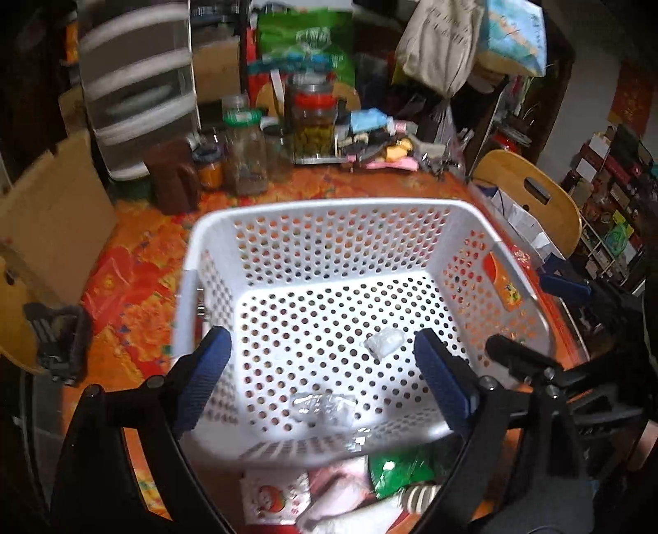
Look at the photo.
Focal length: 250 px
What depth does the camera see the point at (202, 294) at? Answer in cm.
It's about 18.6 cm away.
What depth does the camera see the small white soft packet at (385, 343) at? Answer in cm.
It's about 24.7 cm away.
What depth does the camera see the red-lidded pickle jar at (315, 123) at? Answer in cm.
It's about 45.9 cm away.
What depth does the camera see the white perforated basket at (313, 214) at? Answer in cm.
It's about 24.3 cm away.
